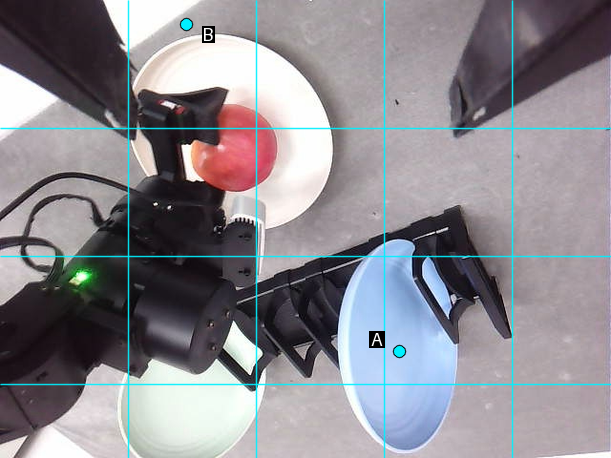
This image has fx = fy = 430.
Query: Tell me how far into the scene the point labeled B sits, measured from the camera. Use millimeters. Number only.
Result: 389
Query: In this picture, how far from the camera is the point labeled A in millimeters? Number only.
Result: 459
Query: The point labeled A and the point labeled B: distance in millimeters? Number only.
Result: 382
